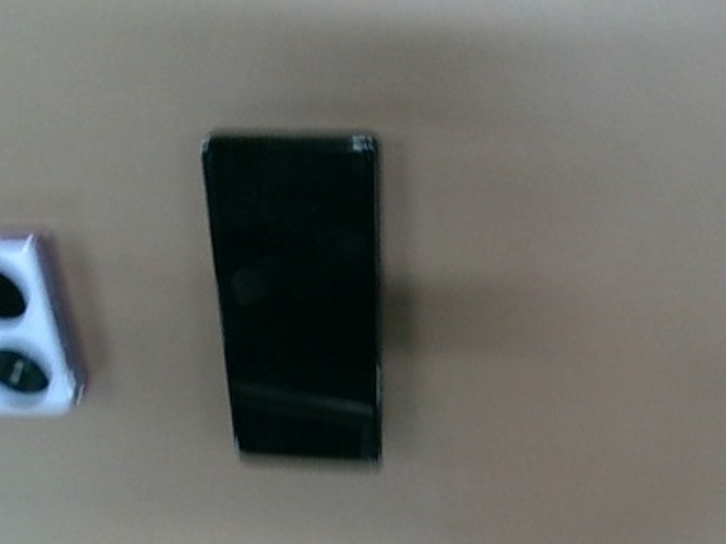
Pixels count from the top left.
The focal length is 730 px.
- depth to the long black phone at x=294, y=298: 12.6 inches.
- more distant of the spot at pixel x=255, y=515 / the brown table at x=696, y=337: The spot at pixel x=255, y=515.
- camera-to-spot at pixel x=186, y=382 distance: 13.9 inches.
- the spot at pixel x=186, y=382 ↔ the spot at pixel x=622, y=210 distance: 8.5 inches.
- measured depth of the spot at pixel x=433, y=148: 11.6 inches.
